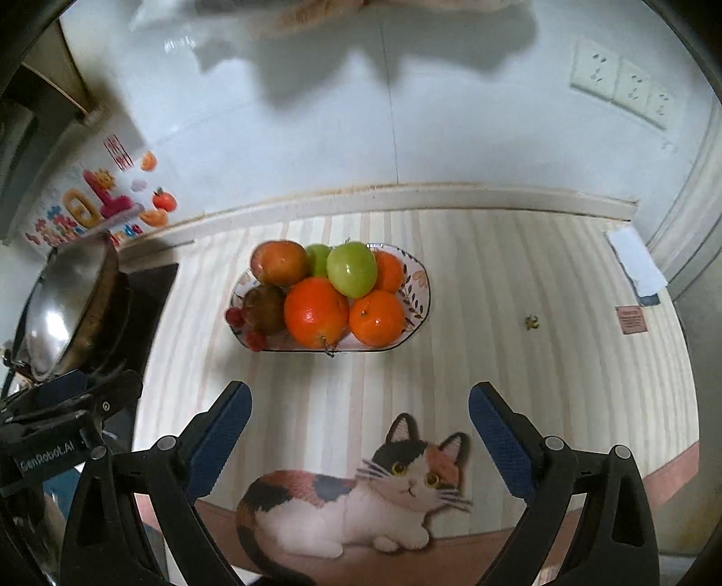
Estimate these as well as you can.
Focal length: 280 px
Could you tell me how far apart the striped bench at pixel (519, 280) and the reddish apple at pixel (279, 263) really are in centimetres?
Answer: 32.7 cm or so.
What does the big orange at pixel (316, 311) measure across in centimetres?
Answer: Close to 7.9 cm.
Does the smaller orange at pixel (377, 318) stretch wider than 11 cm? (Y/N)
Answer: N
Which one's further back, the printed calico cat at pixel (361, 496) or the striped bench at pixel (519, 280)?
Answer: I think the striped bench.
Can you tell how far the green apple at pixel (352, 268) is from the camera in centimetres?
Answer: It's roughly 28.5 cm from the lens.
